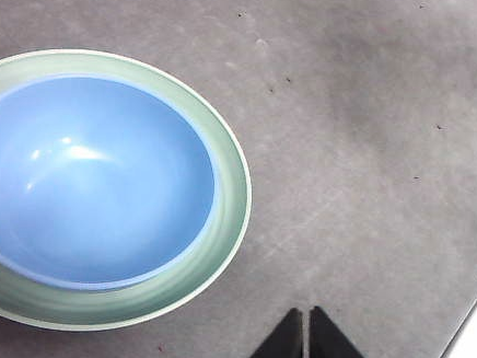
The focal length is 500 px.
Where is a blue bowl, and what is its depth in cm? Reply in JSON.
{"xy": [83, 188], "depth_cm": 32.9}
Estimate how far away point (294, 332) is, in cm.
10.8
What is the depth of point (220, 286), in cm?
34.5
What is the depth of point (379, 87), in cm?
51.1
